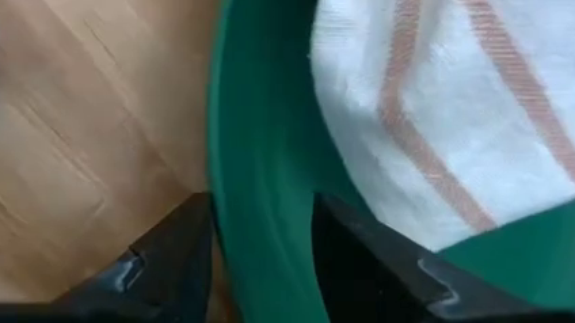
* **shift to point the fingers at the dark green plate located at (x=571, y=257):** 5.2 inches right, 2.2 inches down
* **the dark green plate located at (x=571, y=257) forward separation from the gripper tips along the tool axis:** 2.2 inches
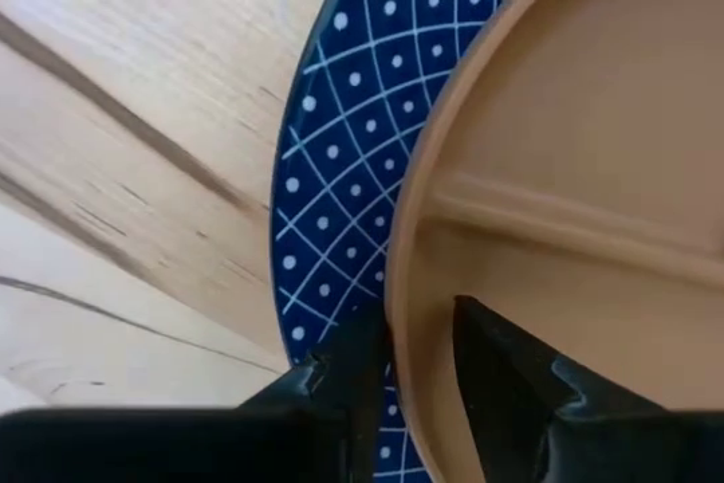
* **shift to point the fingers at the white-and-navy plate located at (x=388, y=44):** 0.4 inches left, 2.4 inches up
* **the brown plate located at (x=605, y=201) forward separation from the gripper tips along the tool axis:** 0.3 inches
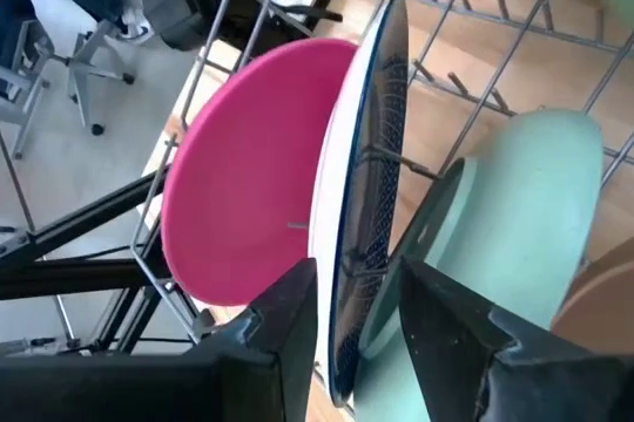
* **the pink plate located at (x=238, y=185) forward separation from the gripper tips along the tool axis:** 4.6 inches
